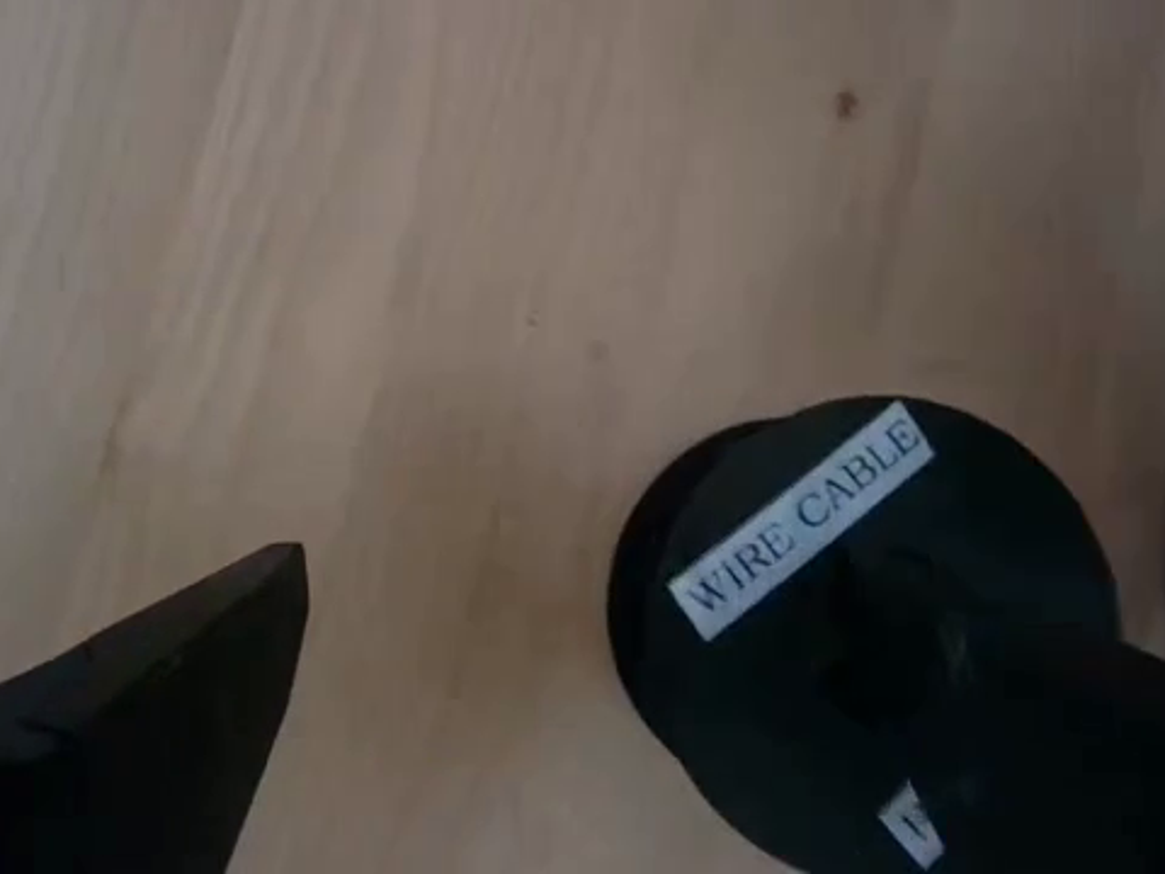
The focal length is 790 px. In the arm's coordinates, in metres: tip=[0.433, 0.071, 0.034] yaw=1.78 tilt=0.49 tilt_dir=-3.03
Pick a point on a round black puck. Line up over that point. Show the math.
Round black puck: at (865, 571)
Going straight down, the gripper lands at: (551, 573)
Gap right in the image ≈ 0.035 m
Gap up in the image ≈ 0.002 m
Image right, in the arm's axes = (cos(yaw), sin(yaw)) = (cos(1.78), sin(1.78)) = (-0.208, 0.978)
Image up, in the arm's axes = (-sin(yaw), cos(yaw)) = (-0.978, -0.208)
Move = gap right × image right + gap up × image up = 0.035 × (-0.208, 0.978) + 0.002 × (-0.978, -0.208) = (-0.009, 0.034) m
New position = tip + move = (0.433, 0.071) + (-0.009, 0.034) = (0.424, 0.105) m
Distance to move = √((-0.009)² + 0.034²) = 0.035 m
Already lined up (within 0.02 m)? 0.035 ≥ 0.02, so no
